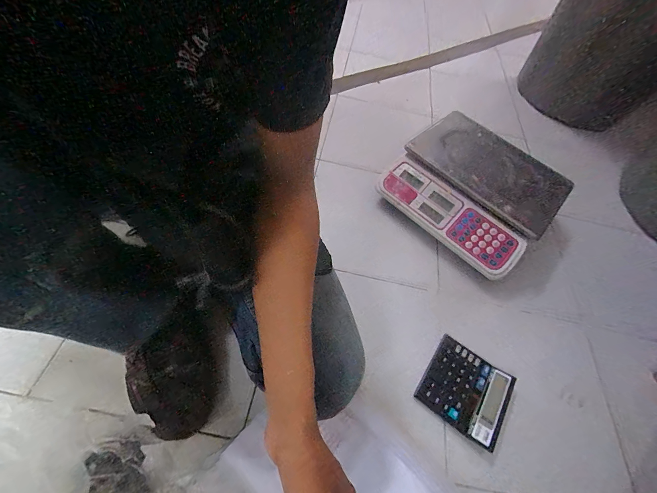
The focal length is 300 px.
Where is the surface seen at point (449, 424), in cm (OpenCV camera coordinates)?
(18.8, 27.5, 46.1)

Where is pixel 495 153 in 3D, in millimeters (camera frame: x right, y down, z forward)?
(362, -200, 645)

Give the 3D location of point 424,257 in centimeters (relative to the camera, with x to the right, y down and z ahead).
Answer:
(20.2, 2.2, 62.9)

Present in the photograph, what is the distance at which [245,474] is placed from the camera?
1.196ft

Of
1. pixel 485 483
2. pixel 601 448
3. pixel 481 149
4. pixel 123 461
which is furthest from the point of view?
pixel 481 149

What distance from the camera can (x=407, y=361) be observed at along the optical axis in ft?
1.683

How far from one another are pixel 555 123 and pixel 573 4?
28.3cm

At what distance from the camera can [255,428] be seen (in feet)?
1.261

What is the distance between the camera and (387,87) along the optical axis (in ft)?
3.270

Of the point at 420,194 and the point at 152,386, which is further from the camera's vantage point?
the point at 420,194

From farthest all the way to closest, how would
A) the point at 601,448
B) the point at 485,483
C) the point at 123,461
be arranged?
1. the point at 601,448
2. the point at 485,483
3. the point at 123,461

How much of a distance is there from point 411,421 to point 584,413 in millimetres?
314

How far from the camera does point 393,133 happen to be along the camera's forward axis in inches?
36.48

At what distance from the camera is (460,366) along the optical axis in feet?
1.662

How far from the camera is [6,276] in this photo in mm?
219

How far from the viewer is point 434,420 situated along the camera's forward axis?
0.463 meters

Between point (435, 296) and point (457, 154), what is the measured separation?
1.049 ft

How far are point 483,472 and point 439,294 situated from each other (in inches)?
11.42

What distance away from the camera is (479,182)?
62.6 centimetres

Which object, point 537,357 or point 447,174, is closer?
point 537,357

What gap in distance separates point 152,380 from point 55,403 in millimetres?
147

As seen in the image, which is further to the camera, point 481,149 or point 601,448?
point 481,149

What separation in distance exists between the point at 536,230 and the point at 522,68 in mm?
789
